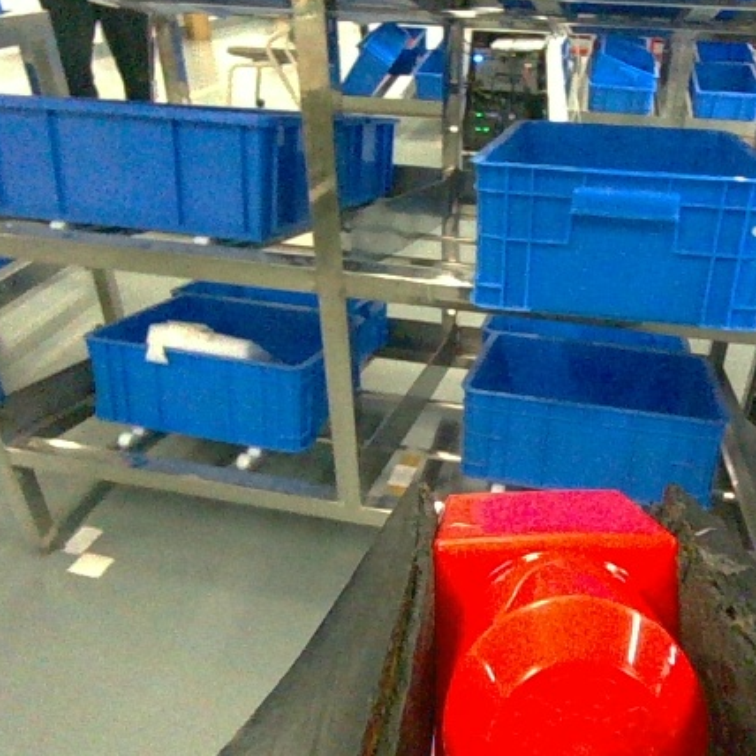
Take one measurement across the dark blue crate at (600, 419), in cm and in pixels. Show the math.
Actual span ~ 40.0 cm
Edges: (466, 402), (722, 435)
Apparent span = sqrt((722 - 466)**2 + (435 - 402)**2) = 258 px
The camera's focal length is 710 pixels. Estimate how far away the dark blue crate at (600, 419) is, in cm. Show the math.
Depth = focal length * actual span / apparent span = 710 * 40.0 / 258 = 110.1 cm
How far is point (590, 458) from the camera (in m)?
1.15
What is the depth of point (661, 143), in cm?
104.5
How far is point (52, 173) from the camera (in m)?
1.02
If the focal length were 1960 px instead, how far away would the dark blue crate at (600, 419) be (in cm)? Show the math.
Depth = focal length * actual span / apparent span = 1960 * 40.0 / 258 = 303.9 cm
